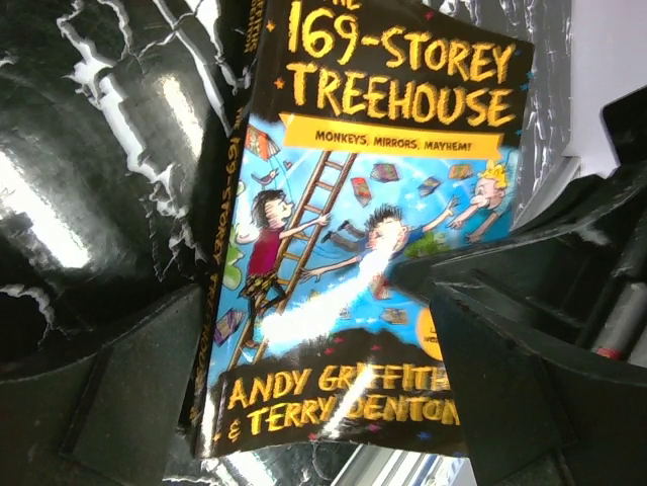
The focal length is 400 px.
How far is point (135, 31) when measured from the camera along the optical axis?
0.123m

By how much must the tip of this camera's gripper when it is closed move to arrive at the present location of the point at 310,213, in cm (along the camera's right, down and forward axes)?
(-0.4, -3.3, 0.7)

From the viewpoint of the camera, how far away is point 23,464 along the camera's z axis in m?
0.062

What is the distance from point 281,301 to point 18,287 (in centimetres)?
8.4

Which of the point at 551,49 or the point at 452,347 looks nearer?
the point at 452,347

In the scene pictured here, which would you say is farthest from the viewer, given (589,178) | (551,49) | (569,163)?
(569,163)

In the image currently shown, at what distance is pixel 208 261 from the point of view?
0.155m

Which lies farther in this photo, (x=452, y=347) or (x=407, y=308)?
(x=407, y=308)

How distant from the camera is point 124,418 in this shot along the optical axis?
0.290 ft

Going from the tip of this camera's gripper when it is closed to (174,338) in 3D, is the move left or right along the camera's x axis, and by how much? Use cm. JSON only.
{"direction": "left", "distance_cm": 4.3}

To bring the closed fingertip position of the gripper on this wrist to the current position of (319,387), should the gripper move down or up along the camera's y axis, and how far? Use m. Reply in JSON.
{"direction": "down", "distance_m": 0.041}

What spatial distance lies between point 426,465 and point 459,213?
0.826 ft

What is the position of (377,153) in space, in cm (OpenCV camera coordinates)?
(2.1, -3.8, 16.1)

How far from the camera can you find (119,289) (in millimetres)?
132

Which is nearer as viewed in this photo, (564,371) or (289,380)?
(564,371)

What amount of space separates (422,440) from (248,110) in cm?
16.0

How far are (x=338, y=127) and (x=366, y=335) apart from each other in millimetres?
88

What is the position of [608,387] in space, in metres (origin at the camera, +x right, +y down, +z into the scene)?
(0.044, 0.022, 0.061)

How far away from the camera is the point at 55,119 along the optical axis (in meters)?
0.112

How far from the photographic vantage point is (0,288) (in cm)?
10.9

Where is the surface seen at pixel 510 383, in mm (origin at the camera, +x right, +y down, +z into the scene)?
(43, 32, 91)

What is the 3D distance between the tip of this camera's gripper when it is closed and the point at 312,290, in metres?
0.013

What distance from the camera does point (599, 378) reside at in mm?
65

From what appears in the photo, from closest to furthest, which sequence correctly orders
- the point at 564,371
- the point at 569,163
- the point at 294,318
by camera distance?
the point at 564,371 → the point at 294,318 → the point at 569,163

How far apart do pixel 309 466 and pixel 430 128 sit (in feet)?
0.622

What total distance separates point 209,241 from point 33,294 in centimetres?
5.9

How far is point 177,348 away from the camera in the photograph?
0.394 ft
